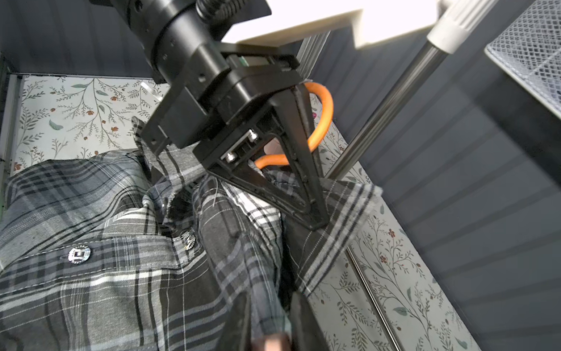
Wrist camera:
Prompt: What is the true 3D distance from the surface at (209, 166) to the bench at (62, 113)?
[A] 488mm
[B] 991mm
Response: [A]

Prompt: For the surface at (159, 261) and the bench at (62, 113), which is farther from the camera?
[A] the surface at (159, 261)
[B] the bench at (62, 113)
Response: [B]

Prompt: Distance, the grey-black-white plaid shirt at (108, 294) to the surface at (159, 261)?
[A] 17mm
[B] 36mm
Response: [B]

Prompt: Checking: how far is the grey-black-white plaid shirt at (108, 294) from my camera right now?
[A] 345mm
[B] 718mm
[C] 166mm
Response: [C]

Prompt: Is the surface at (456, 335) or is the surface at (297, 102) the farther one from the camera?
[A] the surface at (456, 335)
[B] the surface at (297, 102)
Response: [A]

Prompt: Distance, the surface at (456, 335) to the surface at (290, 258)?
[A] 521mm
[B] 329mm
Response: [A]

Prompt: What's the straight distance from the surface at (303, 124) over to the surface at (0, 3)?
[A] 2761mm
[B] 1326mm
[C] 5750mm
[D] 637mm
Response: [D]

